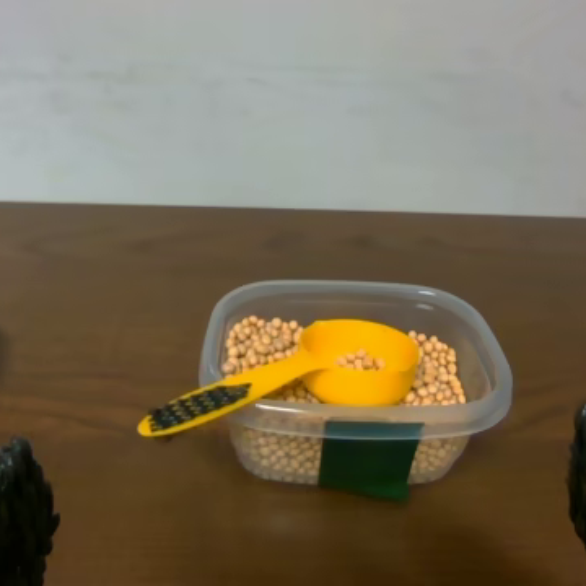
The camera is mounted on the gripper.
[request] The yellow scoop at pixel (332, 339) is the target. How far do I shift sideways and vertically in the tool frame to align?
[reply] Right 2.4 centimeters and down 8.4 centimeters
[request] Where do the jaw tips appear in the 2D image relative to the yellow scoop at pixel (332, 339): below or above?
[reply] Below
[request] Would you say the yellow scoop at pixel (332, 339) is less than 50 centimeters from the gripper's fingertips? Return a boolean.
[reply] True
